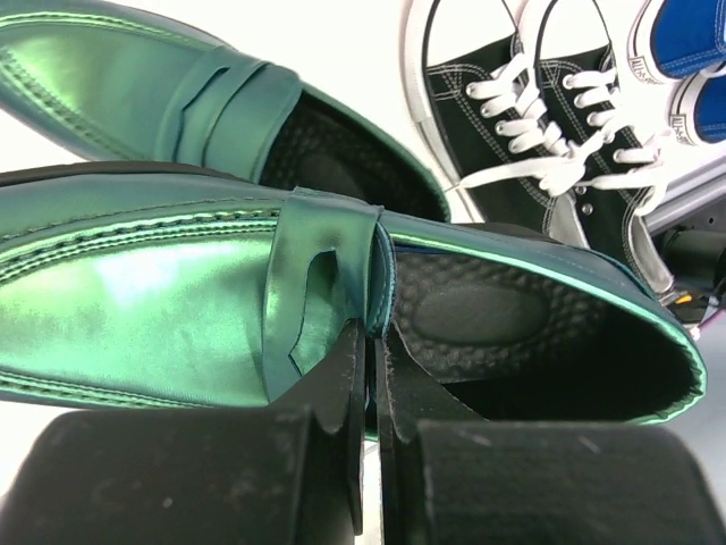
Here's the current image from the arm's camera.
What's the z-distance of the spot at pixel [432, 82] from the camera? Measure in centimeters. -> Approx. 31.0 centimeters.
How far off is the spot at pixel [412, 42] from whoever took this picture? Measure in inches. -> Approx. 12.1 inches.
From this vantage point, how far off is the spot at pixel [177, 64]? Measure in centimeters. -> Approx. 23.4 centimeters.
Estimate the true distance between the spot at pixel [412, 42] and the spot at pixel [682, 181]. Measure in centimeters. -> Approx. 34.1 centimeters.
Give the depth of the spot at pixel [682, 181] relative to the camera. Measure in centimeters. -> Approx. 46.0 centimeters.
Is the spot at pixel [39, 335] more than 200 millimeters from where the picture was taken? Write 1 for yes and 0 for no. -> 0
